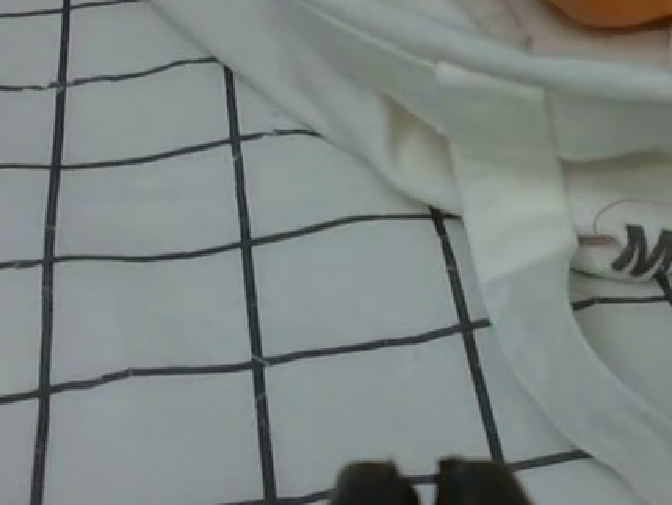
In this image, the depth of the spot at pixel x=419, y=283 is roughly 33.8 cm.
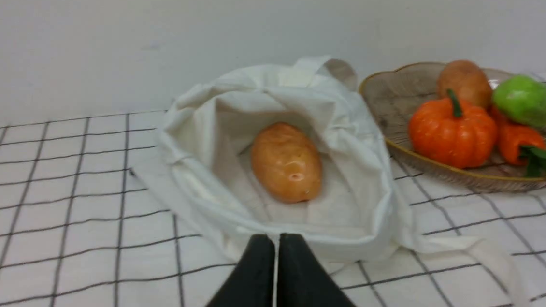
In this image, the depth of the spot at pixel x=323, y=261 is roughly 34.3 cm.
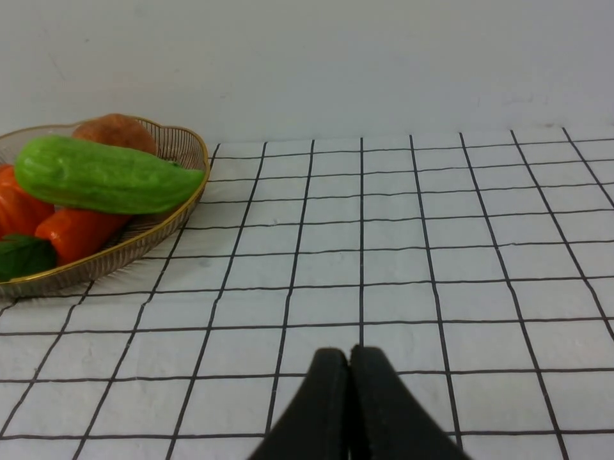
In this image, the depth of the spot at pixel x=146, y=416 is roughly 32.3 cm.
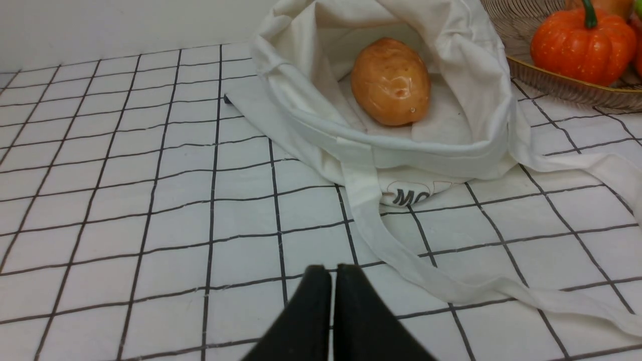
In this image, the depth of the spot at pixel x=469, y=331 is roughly 25.9 cm.
